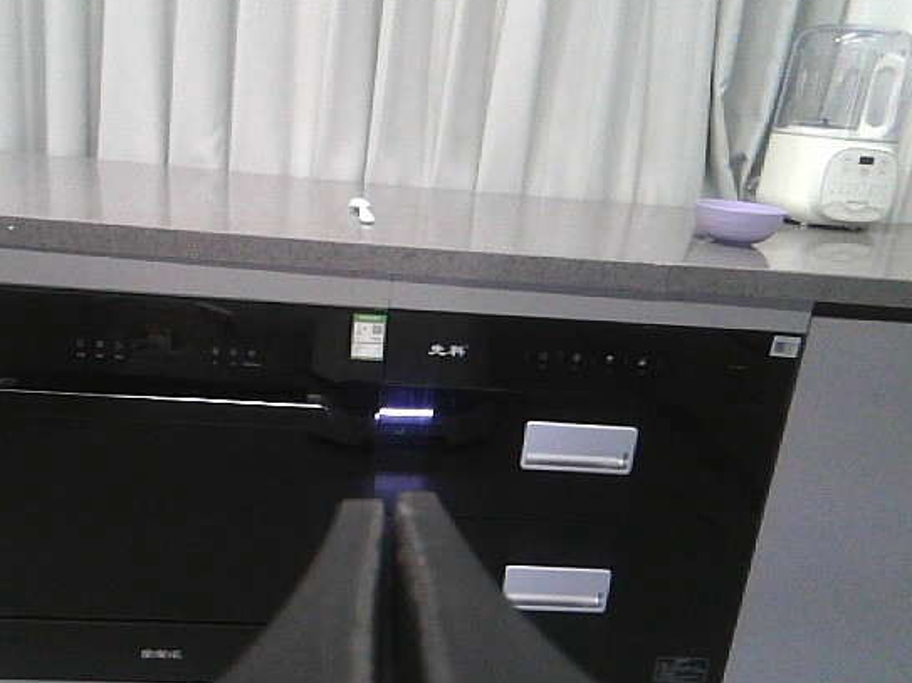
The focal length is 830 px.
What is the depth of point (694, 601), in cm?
128.6
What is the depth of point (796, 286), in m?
1.120
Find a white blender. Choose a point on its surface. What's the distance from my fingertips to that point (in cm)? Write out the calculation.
Where the fingertips would meet: pixel (384, 548), depth ~ 12.0 cm
White blender: pixel (828, 172), depth ~ 150.2 cm
Ahead = object depth - fingertip depth = 150.2 - 12.0 = 138.2 cm
Right of the fingertips ~ 79.9 cm
Down from the fingertips ~ -33.4 cm
Distance = sqrt(ahead**2 + right**2 + down**2) = sqrt(138.2**2 + 79.9**2 + (-33.4)**2) = 163.1 cm
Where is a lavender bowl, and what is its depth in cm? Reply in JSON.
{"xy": [731, 222], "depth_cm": 124.7}
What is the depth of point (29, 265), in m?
1.056
